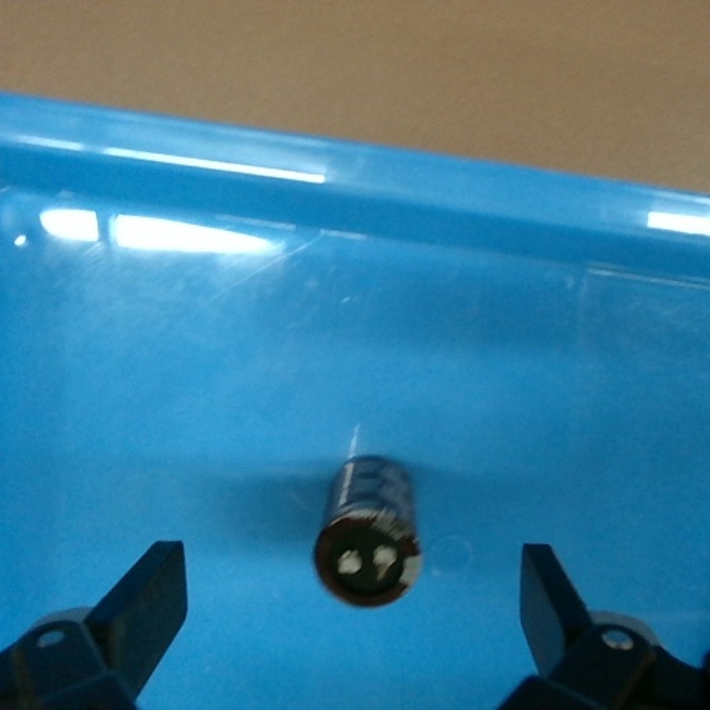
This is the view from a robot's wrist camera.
Prompt: What's the tool-frame vertical offset between the gripper's line and the capacitor?
Response: up 1.6 cm

Prompt: Find the depth of the capacitor.
(A) 15.9 cm
(B) 31.0 cm
Response: (A) 15.9 cm

Prompt: What lateral offset do the fingertips have to make up to be aligned with the capacitor?
Response: right 0.5 cm

